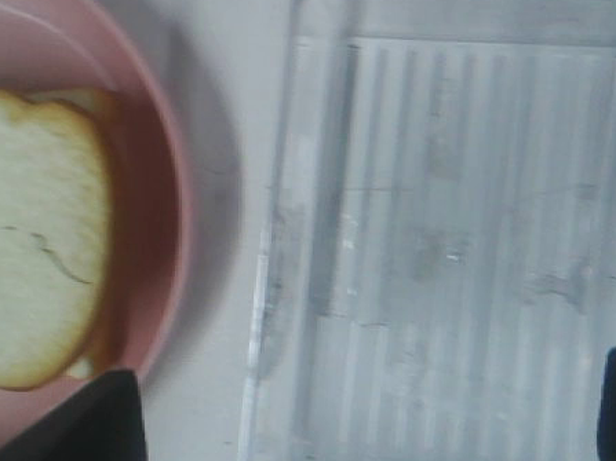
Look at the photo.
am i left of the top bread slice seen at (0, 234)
no

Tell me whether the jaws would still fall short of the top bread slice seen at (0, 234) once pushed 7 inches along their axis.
no

